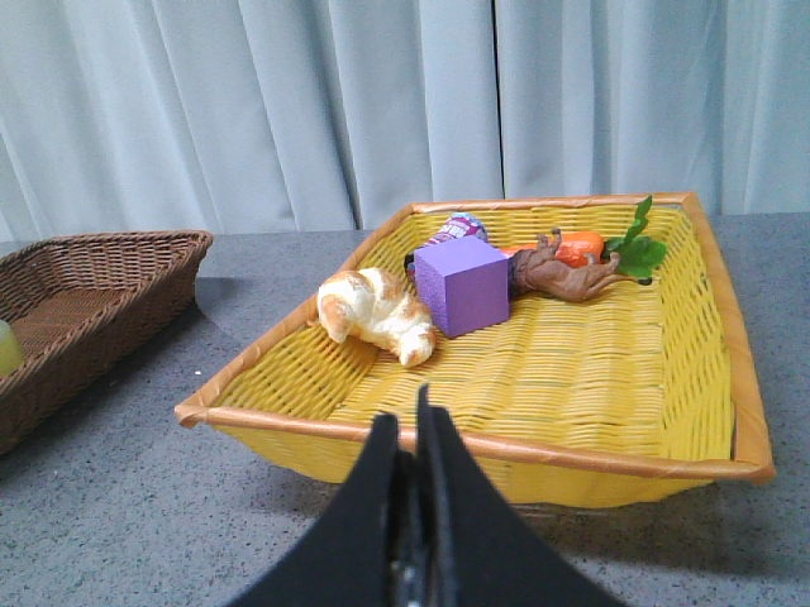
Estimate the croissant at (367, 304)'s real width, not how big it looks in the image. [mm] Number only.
57

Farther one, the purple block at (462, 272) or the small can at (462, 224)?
small can

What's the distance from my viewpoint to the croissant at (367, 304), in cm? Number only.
46.6

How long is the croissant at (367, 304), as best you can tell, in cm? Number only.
9.3

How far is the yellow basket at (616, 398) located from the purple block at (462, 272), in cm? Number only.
14.9

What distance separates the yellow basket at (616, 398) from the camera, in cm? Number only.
40.8

